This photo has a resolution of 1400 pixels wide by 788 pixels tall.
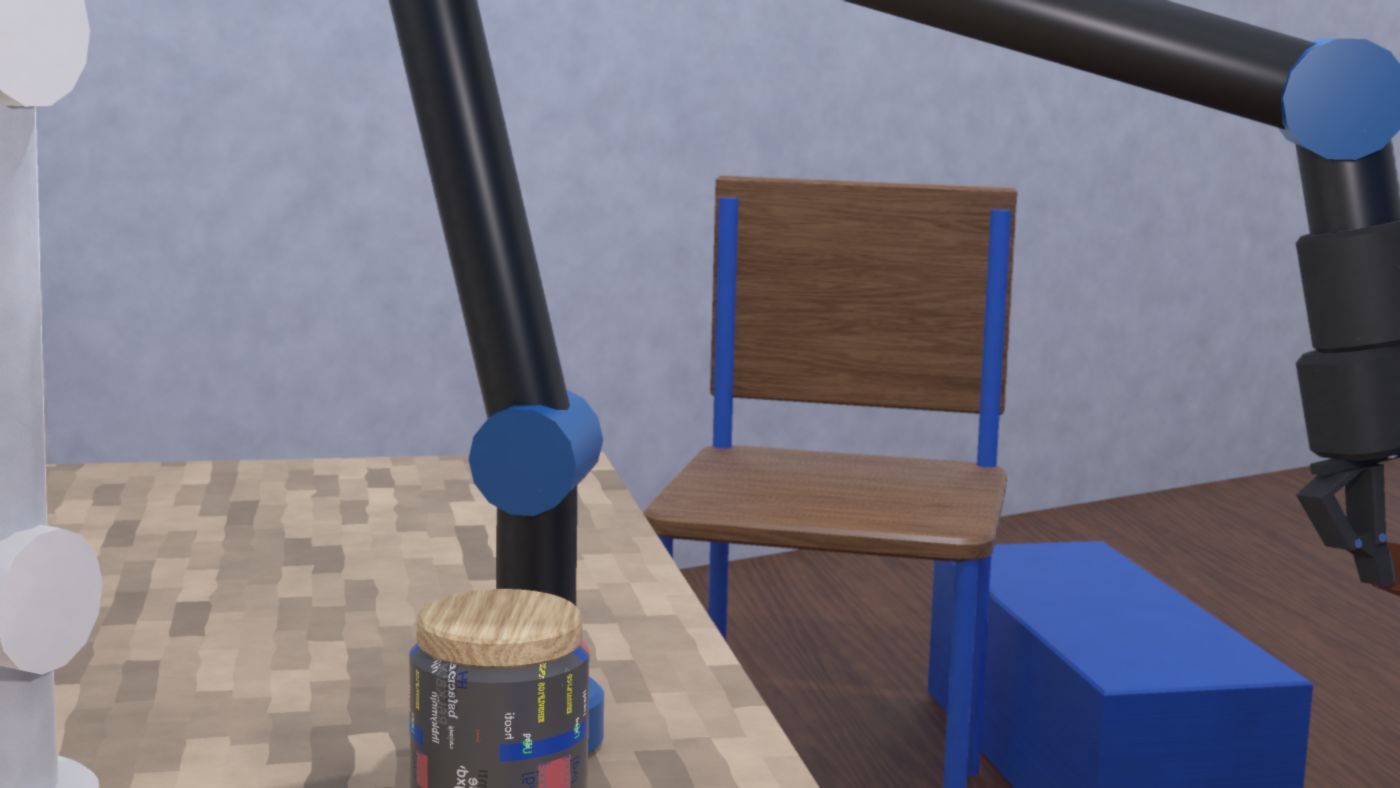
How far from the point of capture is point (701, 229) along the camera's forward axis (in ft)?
11.578

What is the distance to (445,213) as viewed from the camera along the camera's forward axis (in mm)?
1038

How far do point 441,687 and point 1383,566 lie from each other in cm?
50.2

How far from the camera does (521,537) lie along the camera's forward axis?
1.061 meters

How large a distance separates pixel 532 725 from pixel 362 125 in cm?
237.4

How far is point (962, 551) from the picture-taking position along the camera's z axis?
7.251 ft

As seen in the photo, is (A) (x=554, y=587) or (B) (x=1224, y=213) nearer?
(A) (x=554, y=587)

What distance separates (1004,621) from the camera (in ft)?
8.679

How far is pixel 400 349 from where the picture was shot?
322.9cm

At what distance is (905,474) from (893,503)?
163mm

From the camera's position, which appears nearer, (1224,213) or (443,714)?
(443,714)

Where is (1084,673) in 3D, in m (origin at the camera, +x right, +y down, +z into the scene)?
(0.497, 0.361, 2.375)

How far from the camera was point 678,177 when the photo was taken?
3480 mm

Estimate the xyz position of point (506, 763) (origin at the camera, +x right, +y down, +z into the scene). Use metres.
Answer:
(-0.092, 0.176, 0.876)

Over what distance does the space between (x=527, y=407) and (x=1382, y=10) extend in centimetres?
400.3

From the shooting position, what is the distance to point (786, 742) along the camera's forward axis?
3.671 feet
